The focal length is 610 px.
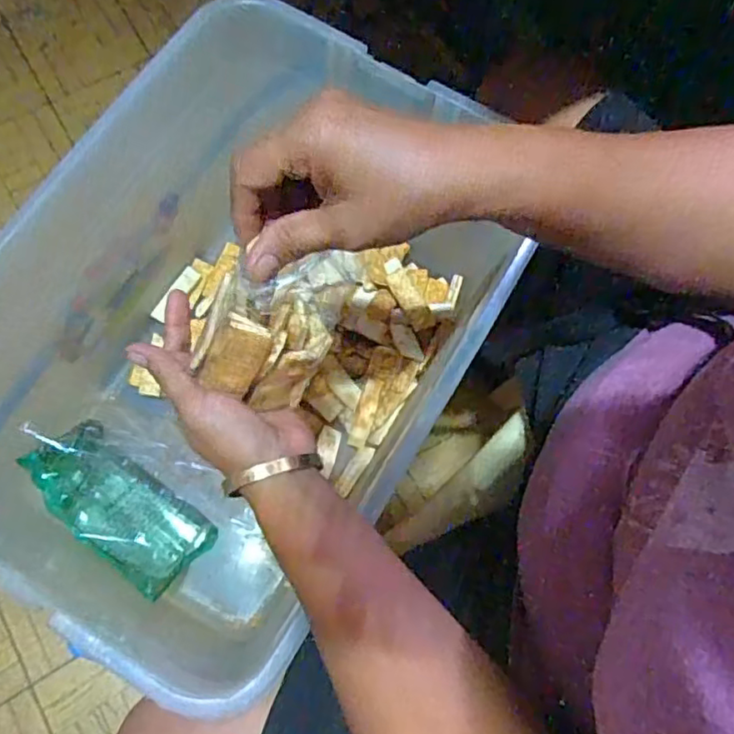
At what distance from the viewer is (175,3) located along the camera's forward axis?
47.06 inches

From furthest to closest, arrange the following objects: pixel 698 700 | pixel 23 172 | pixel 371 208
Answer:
1. pixel 23 172
2. pixel 371 208
3. pixel 698 700

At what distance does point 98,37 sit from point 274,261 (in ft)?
3.649

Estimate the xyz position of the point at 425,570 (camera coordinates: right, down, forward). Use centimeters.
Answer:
(4.2, 15.0, 44.7)

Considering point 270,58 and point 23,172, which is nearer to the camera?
point 270,58

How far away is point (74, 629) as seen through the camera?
0.345m

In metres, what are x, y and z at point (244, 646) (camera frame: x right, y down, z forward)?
(-0.117, 0.267, 0.560)

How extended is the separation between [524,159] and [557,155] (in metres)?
0.018

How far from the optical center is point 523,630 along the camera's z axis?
13.44 inches

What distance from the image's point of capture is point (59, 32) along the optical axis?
45.39 inches

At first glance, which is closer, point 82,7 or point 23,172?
point 23,172

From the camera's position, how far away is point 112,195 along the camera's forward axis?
0.515 meters

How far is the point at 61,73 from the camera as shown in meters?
1.135

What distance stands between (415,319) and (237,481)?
0.339 meters

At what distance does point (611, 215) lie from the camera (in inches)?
12.56

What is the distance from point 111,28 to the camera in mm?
1161

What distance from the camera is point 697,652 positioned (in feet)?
0.658

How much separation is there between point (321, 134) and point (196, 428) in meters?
0.169

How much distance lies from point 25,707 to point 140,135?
0.758 metres

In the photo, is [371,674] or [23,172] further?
[23,172]

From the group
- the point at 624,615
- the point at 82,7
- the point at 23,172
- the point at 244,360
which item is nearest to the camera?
the point at 624,615

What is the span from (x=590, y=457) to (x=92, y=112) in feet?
3.653

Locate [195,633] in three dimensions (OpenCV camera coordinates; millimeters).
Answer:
(-162, 252, 550)
